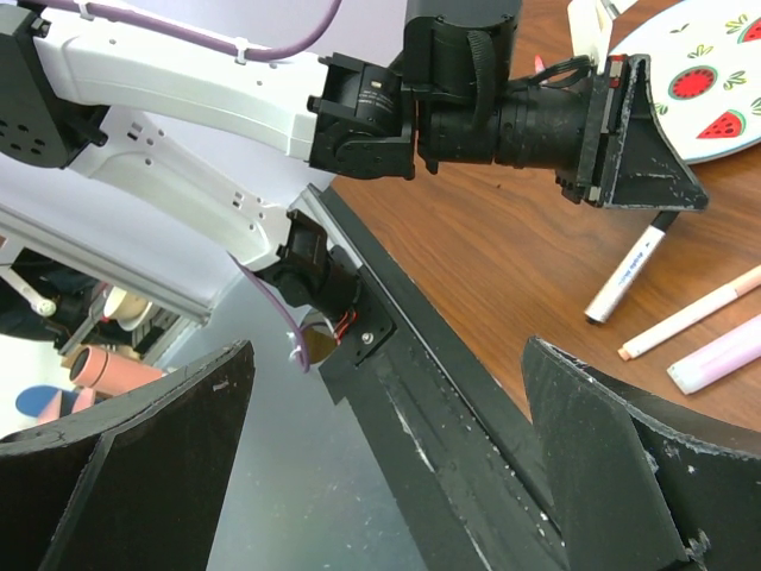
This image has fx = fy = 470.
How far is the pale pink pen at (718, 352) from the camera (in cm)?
31.3
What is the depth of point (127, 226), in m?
0.73
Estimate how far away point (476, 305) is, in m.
0.49
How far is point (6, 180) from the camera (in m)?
0.63
